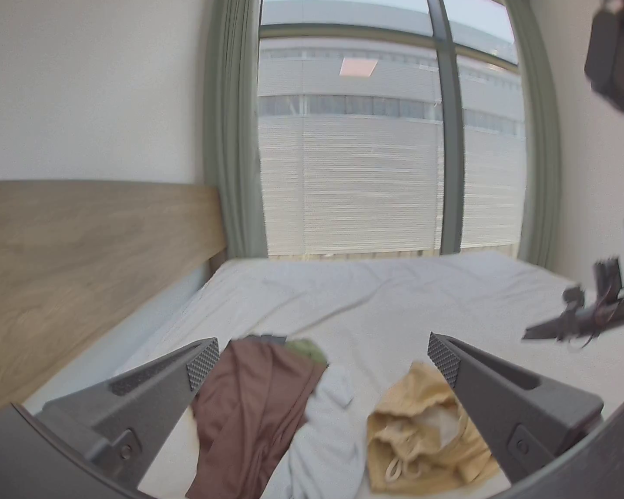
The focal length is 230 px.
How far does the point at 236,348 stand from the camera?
0.512 metres

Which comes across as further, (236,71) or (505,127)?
(505,127)

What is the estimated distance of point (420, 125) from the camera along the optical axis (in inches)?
54.88

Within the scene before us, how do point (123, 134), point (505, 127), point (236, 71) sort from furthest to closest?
point (505, 127) → point (236, 71) → point (123, 134)

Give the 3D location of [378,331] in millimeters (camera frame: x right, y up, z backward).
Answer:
(210, -265, -687)

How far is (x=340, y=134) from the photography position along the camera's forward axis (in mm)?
1393

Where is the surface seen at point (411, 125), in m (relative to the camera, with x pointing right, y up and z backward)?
(0.719, 0.884, -1.393)

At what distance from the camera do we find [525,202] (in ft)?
4.417

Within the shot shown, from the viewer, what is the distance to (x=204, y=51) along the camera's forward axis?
1027mm

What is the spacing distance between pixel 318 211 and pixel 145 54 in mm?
1267

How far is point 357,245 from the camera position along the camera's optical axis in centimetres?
155.2

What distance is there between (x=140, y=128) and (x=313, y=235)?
1149 millimetres

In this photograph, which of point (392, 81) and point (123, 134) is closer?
point (123, 134)

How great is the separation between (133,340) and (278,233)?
3.492 feet

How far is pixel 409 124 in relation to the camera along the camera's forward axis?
1391 millimetres

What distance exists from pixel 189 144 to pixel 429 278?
146.0 cm

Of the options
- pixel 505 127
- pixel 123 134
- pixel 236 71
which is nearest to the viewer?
pixel 123 134

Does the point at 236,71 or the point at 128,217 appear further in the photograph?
the point at 236,71

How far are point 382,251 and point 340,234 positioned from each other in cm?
33.7

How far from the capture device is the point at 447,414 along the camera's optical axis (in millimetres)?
306

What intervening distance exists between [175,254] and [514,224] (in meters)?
2.369

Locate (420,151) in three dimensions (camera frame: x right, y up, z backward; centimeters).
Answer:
(79.1, 70.0, -144.0)

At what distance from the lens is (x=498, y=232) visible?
1.499 metres
